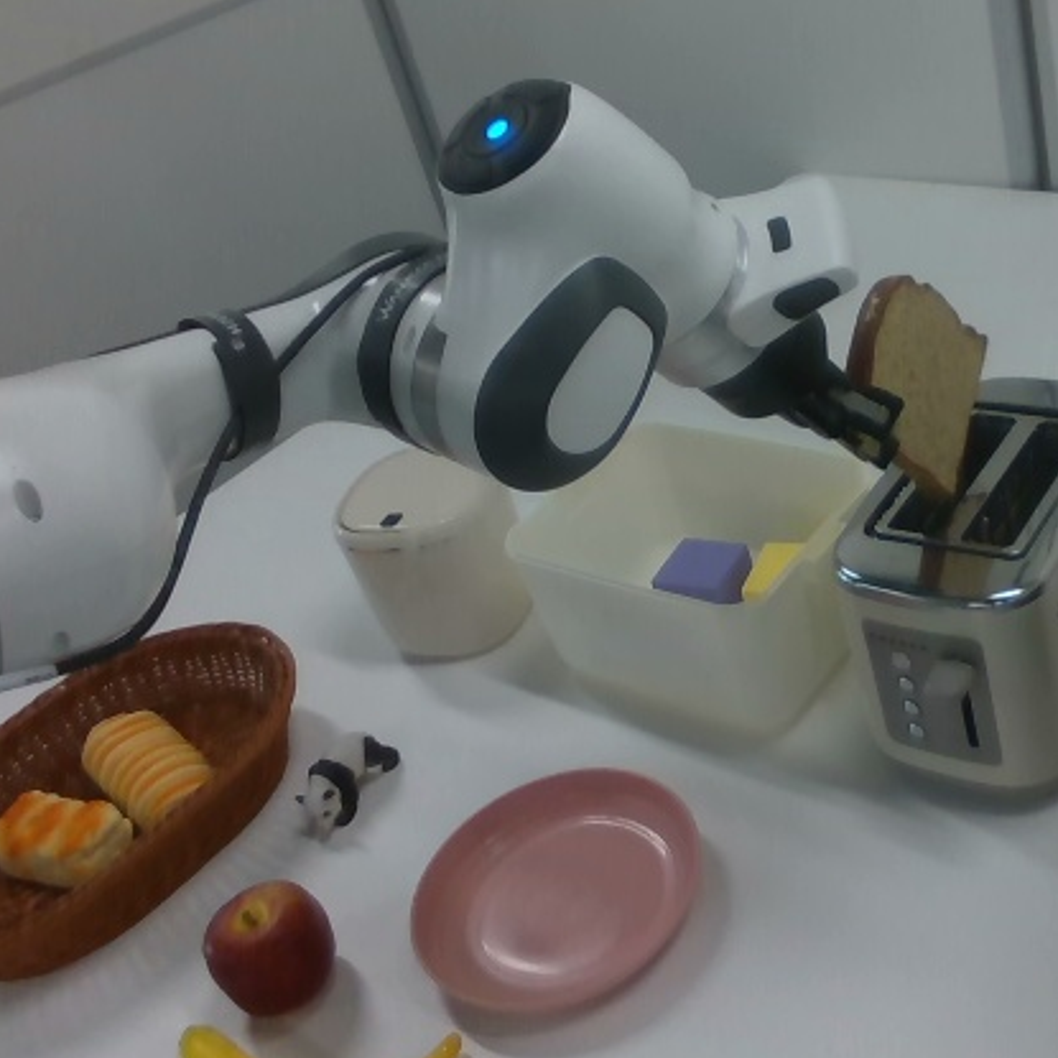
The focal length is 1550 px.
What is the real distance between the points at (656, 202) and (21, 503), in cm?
30.4
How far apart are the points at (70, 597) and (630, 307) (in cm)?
26.9
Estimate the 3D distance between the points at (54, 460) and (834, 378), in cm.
42.6
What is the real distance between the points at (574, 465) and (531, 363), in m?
0.056
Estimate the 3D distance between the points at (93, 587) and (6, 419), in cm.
6.6
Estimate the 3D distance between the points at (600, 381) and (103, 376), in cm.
20.8
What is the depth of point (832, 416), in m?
0.869
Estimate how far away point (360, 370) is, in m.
0.738
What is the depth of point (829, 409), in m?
0.852
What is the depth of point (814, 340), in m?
0.831
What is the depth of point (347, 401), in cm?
75.4
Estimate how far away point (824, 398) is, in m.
0.846
